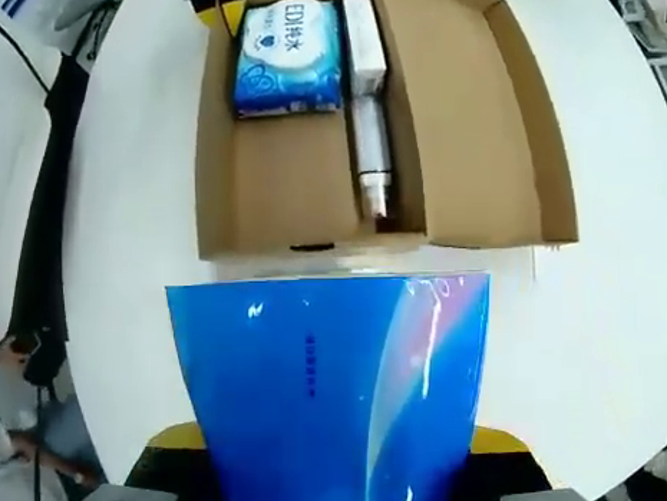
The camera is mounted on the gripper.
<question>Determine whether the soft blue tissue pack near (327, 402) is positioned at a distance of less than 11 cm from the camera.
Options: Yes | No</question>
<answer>Yes</answer>
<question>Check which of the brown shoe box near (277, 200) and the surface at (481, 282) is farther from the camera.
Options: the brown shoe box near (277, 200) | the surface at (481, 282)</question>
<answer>the brown shoe box near (277, 200)</answer>
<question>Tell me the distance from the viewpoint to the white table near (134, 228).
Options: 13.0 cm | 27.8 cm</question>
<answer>27.8 cm</answer>
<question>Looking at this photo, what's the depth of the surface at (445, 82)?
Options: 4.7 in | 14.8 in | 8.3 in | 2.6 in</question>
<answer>8.3 in</answer>
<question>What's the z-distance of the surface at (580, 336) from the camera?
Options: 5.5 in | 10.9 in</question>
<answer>10.9 in</answer>
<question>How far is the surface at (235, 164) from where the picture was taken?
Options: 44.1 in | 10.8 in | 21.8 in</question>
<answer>10.8 in</answer>
